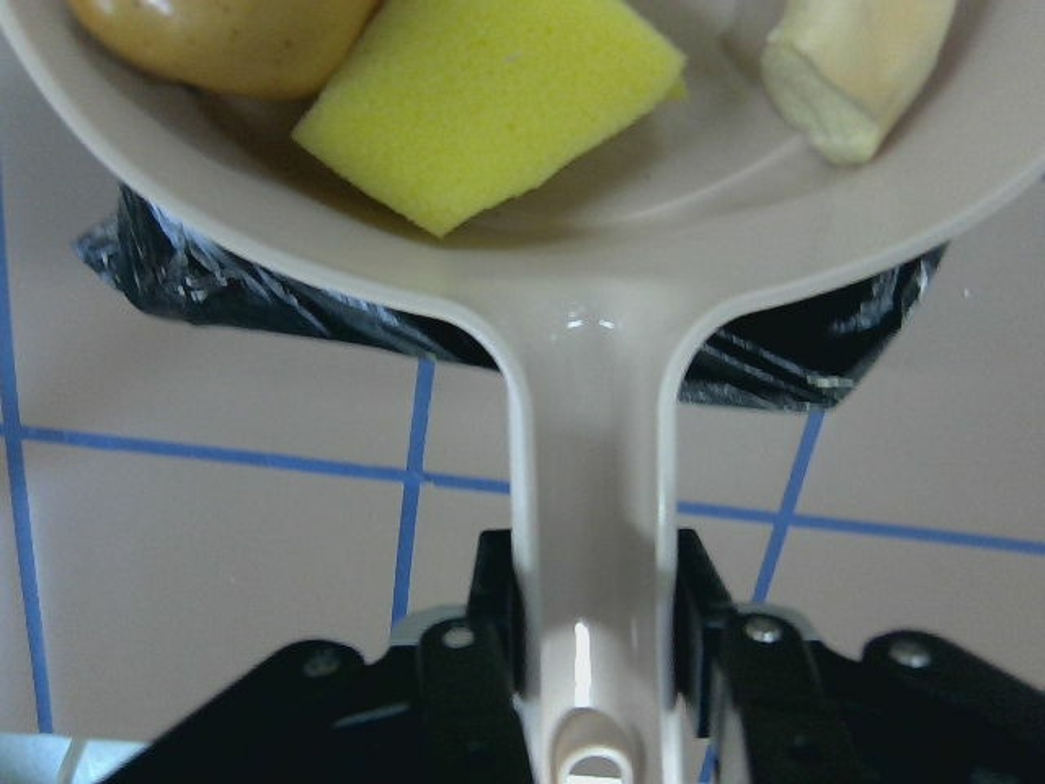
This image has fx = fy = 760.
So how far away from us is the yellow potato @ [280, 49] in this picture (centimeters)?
16.2
